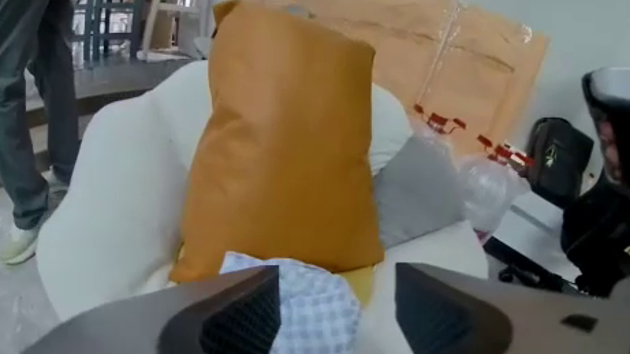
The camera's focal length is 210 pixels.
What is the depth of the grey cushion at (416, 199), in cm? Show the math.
Physical size ≈ 22.3 cm
Endpoints: (399, 151), (428, 232)
Size in the image = √((428 − 399)² + (232 − 151)²) = 86 px
Depth = focal length × physical size ÷ size in the image = 210 × 22.3 ÷ 86 = 54.5 cm
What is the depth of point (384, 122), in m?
0.54
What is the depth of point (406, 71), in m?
0.89
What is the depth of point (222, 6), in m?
0.32
